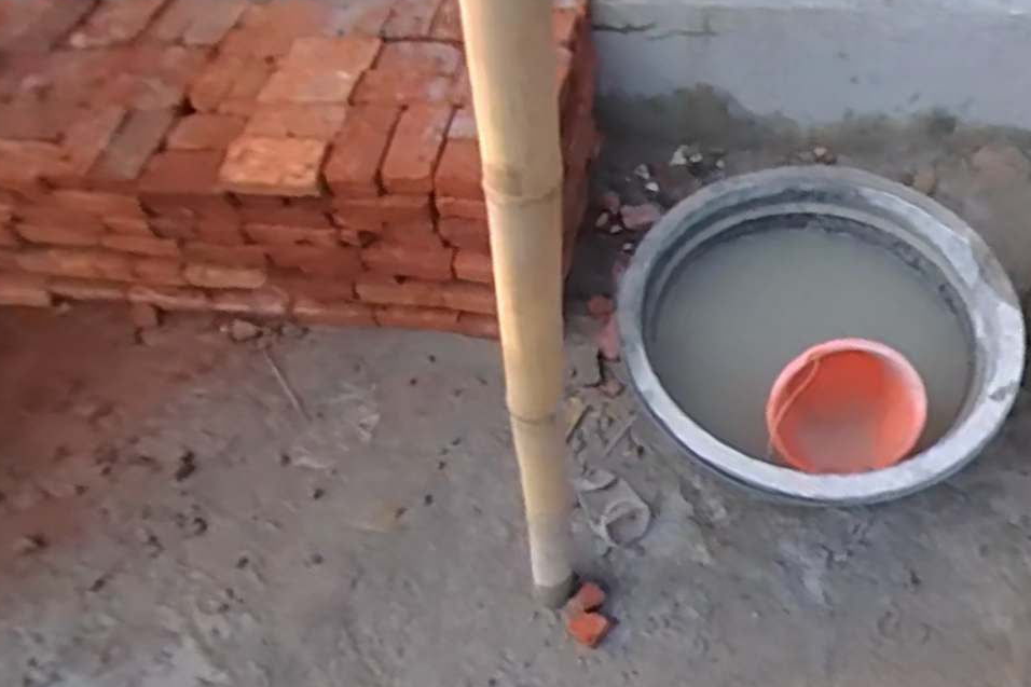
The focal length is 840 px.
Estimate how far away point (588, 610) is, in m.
1.464
